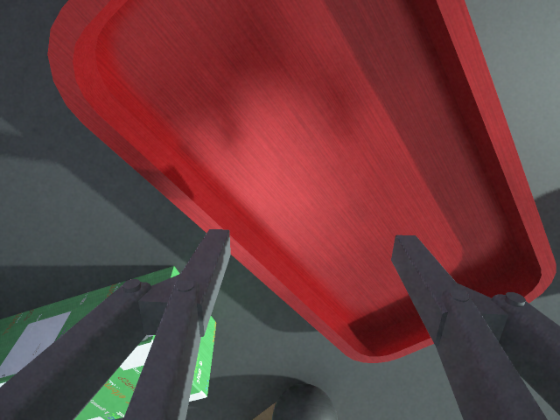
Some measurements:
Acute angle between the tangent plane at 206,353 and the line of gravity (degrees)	0°
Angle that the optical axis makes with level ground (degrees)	55°
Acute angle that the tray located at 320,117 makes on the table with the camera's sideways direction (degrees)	54°
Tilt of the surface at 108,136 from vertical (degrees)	90°
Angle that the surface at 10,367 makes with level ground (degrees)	90°
